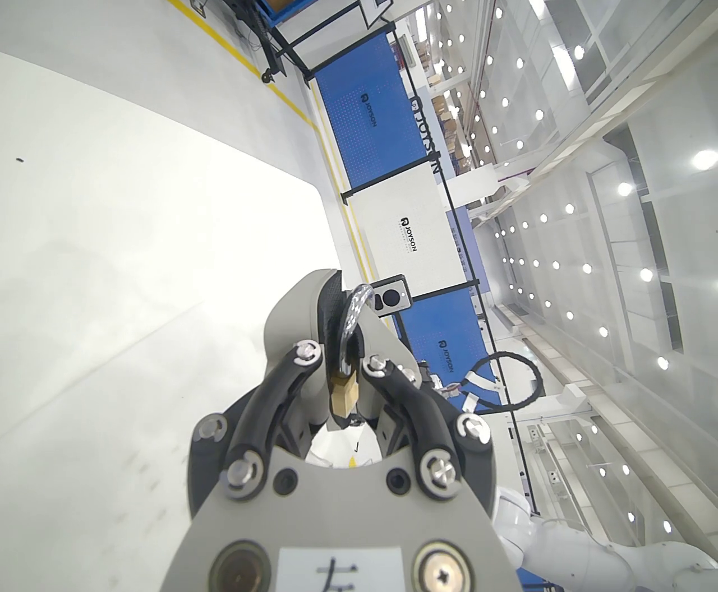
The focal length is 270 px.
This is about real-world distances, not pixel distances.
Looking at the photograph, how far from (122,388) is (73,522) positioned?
0.297ft

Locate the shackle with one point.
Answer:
[351,319]

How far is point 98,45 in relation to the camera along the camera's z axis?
0.872 meters

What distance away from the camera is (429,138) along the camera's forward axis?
2760 millimetres

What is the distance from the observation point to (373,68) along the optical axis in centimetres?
275.7

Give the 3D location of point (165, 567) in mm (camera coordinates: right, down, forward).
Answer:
(-146, 216, 192)

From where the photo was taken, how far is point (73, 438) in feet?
0.546

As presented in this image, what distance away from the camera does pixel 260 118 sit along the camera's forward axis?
6.064 feet

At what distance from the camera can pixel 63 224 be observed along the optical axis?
188mm

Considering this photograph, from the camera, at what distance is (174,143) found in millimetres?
300

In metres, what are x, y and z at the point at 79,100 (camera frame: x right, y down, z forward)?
(-0.237, -0.172, 0.210)

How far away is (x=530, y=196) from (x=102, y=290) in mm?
7696

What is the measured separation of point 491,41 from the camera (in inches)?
214.31

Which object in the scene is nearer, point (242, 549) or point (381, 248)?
point (242, 549)

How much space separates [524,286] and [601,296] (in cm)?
197.3

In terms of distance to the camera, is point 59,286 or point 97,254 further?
point 97,254

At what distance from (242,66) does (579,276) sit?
22.306ft

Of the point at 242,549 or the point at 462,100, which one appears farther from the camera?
the point at 462,100
